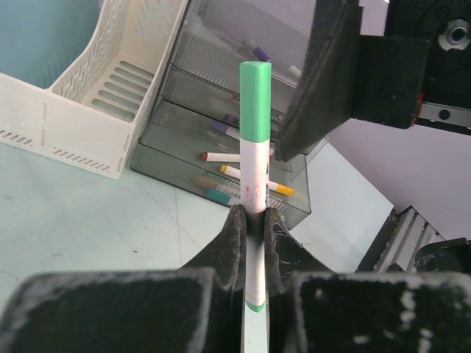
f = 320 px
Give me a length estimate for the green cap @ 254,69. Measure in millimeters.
30 mm
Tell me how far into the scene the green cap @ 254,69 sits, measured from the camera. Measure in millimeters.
117 mm
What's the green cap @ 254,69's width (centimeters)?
1.2 cm
